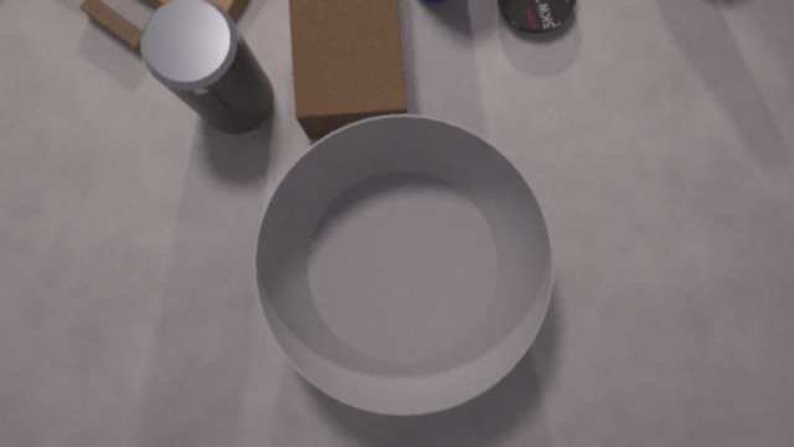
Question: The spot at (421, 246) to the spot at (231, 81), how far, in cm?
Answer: 20.1

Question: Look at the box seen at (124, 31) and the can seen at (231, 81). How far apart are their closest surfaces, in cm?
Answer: 6.0

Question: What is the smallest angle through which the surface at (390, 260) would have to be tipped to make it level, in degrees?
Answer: 0

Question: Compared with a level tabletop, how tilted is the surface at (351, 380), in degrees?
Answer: 77

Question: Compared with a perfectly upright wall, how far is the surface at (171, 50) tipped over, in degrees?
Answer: 90

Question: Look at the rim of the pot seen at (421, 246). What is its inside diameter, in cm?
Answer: 20.5

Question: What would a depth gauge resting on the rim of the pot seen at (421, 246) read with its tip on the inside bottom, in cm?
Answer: 9.0

